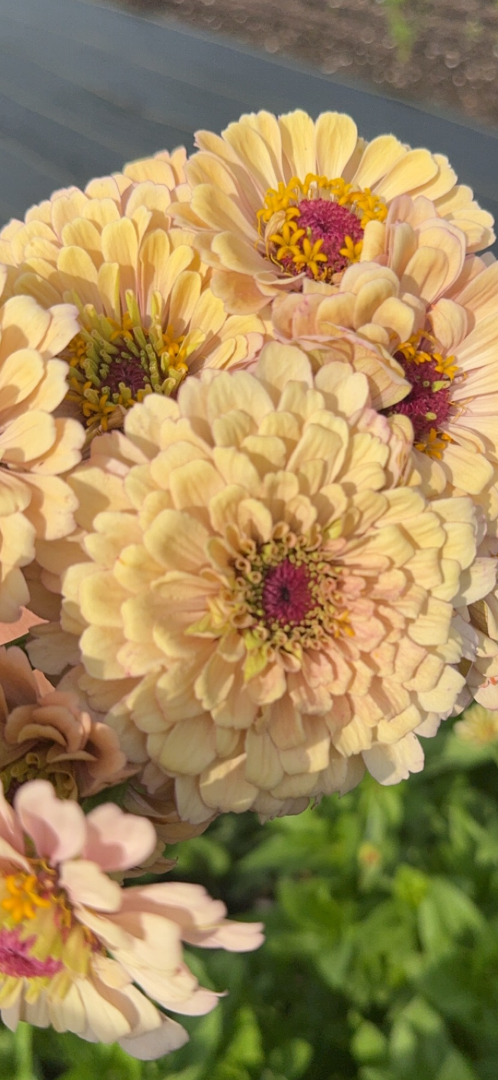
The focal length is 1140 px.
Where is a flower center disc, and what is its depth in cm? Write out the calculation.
Pixel: (317, 224)
Opposite edges: (264, 240), (386, 206)
Span in the image = √((386 - 264)² + (240 - 206)²) = 127 px
Real span ≈ 2.9 cm
Distance = focal length × real span / span in the image = 1140 × 2.9 / 127 = 26.0 cm
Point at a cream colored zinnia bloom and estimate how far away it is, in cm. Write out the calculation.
Pixel: (267, 587)
Opposite edges: (235, 373), (300, 808)
Span in the image = √((300 - 235)² + (808 - 373)²) = 440 px
Real span ≈ 8.9 cm
Distance = focal length × real span / span in the image = 1140 × 8.9 / 440 = 23.1 cm
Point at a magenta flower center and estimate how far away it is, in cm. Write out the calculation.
Pixel: (427, 392)
Opposite edges: (422, 339), (434, 453)
Span in the image = √((434 - 422)² + (453 - 339)²) = 115 px
Real span ≈ 2.6 cm
Distance = focal length × real span / span in the image = 1140 × 2.6 / 115 = 25.8 cm
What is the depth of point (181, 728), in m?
0.227
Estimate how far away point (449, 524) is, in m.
0.232
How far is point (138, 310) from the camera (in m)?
0.259
